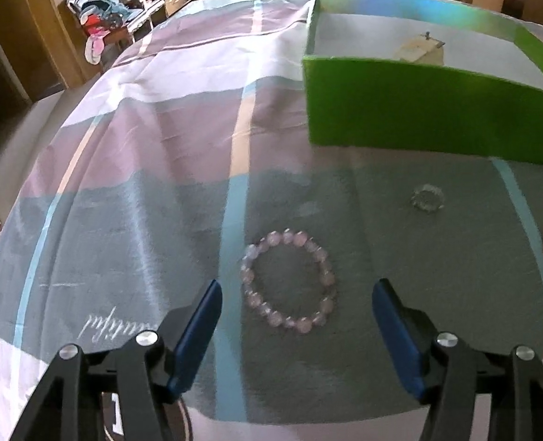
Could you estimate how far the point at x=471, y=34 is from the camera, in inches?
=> 9 in.
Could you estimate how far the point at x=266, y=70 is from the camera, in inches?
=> 11 in.
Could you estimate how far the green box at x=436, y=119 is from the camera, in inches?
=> 6 in.
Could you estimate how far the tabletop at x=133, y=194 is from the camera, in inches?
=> 8 in.
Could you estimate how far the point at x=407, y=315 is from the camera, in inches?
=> 3 in.
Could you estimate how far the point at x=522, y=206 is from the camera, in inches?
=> 6 in.
